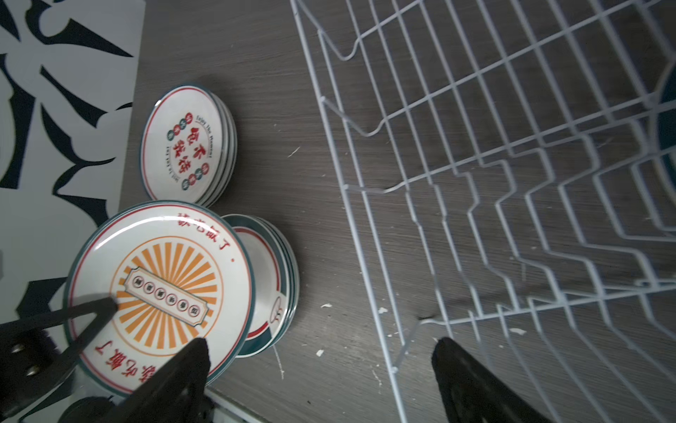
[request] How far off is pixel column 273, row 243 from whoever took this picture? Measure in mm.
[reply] 314
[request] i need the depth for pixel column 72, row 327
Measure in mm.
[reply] 228
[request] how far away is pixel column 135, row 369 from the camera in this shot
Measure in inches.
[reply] 9.2
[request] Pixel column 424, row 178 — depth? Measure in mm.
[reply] 286
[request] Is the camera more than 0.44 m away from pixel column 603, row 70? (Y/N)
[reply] N.
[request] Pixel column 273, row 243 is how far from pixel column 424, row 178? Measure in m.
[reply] 0.206
